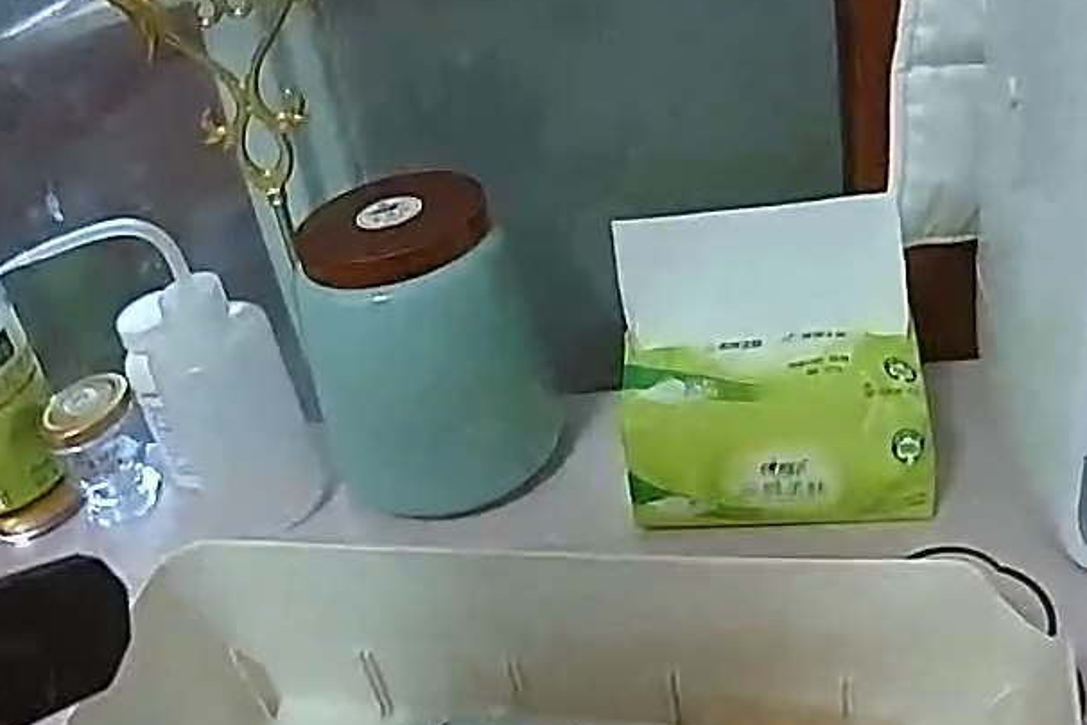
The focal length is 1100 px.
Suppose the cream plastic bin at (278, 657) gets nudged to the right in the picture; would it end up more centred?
Yes.
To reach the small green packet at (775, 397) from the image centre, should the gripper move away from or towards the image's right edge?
Towards.
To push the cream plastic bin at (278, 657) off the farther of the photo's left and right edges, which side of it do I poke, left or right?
Left.
